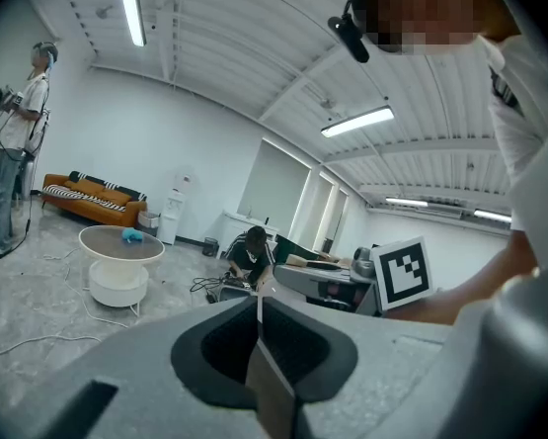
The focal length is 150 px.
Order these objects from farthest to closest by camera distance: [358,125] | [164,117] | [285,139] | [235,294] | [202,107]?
1. [285,139]
2. [202,107]
3. [164,117]
4. [358,125]
5. [235,294]

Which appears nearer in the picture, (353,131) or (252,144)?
(353,131)

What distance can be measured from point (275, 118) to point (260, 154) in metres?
0.824

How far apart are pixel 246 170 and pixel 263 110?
1.260 m

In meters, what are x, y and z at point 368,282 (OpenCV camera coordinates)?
(0.105, 0.068, 0.143)

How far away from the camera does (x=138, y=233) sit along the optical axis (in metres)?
0.887

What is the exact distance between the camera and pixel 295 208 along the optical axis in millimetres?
3783

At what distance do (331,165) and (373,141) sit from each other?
1395mm

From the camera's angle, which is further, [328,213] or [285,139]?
[328,213]

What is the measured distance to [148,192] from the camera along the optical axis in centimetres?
208.9

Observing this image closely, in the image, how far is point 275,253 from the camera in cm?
327.5

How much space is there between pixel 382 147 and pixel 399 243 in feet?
10.734

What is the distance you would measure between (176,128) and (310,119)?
8.055 ft

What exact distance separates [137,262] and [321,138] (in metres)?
3.573

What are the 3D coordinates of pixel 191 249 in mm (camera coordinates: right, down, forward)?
(-1404, 511, 2280)

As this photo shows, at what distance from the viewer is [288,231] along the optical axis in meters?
3.795

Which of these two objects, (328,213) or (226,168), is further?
(328,213)

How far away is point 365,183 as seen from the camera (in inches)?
168.22

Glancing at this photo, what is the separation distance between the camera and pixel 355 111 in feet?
6.207

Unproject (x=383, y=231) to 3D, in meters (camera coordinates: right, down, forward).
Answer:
(4.029, 0.428, 4.864)

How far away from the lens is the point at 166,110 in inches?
77.56

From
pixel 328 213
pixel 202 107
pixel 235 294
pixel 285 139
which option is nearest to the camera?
pixel 235 294

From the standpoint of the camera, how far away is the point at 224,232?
2.393m
